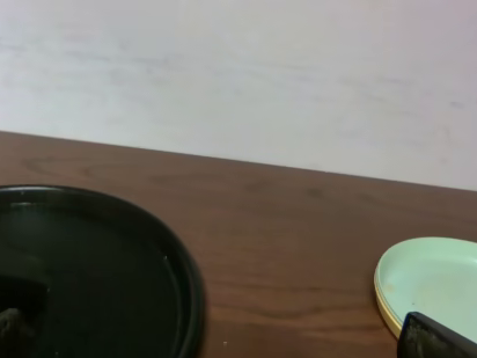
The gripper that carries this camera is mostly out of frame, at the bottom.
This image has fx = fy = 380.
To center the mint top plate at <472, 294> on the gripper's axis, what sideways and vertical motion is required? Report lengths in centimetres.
25.7 centimetres right / 15.8 centimetres down

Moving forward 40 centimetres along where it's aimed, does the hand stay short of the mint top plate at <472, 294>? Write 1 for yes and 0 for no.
0

